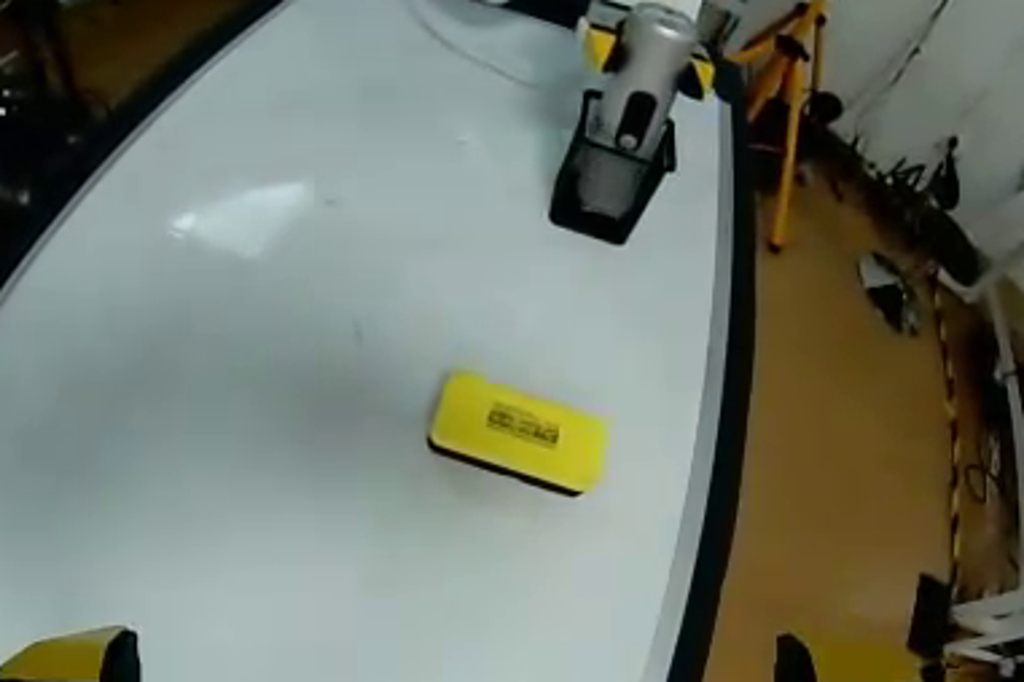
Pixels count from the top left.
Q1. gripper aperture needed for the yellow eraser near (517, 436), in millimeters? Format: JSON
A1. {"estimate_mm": 50}

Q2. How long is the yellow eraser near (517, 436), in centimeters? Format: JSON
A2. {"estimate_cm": 10.6}

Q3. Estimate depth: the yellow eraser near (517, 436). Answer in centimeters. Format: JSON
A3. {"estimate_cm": 34.9}

